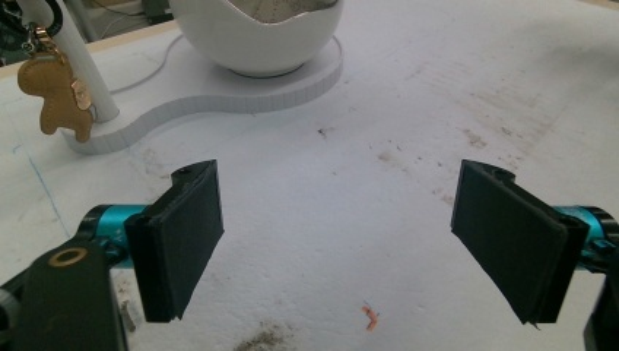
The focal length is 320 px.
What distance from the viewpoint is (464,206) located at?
0.103m

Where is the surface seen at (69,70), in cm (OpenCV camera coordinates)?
(-14.2, -6.2, 18.7)

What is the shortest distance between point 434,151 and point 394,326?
0.132 m

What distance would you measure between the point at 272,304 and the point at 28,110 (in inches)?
10.30

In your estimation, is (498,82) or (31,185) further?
(498,82)

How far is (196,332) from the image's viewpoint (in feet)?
0.465

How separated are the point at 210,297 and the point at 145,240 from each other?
97 mm

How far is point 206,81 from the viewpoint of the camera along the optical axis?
0.264 metres

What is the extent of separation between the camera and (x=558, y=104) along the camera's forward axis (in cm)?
27.5

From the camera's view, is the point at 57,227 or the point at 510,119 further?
the point at 510,119

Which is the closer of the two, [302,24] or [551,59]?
[302,24]

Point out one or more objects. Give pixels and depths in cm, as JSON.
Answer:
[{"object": "charm", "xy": [56, 95], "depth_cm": 17.9}, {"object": "small orange scrap", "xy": [371, 316], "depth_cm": 14.9}, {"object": "bowl", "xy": [254, 37], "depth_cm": 21.7}]

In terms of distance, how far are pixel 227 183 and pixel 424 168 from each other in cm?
13.4

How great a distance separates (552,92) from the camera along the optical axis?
0.947ft

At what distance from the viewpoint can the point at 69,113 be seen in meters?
0.189

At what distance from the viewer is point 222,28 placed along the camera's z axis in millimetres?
212

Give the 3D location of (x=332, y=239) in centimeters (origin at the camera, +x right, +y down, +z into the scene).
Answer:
(1.4, 3.6, 17.8)

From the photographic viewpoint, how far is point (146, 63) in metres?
0.288
